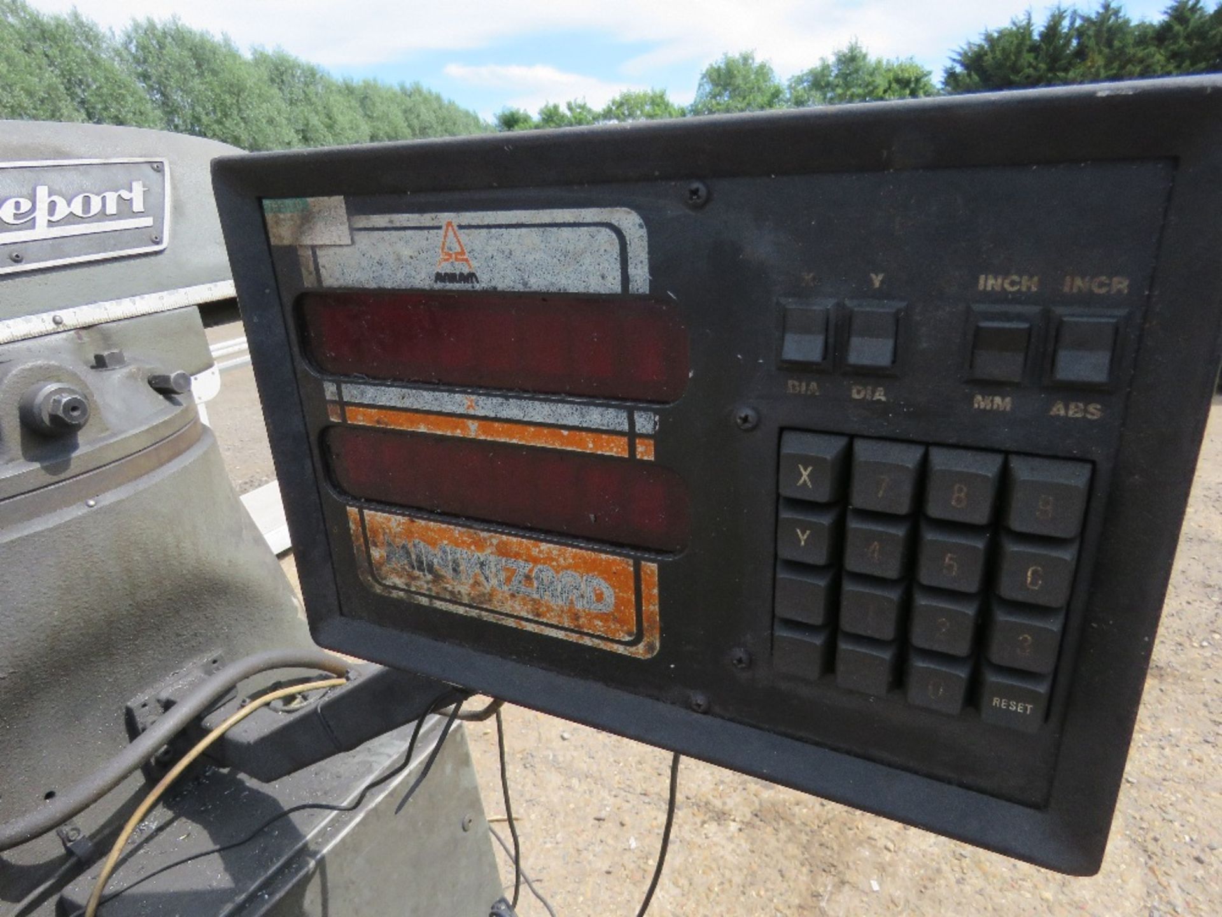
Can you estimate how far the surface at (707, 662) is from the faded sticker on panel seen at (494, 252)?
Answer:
13.4cm.
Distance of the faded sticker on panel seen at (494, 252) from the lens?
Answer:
27.9cm.
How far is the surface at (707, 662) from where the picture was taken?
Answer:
28.7cm.
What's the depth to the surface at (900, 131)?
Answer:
22.5cm.
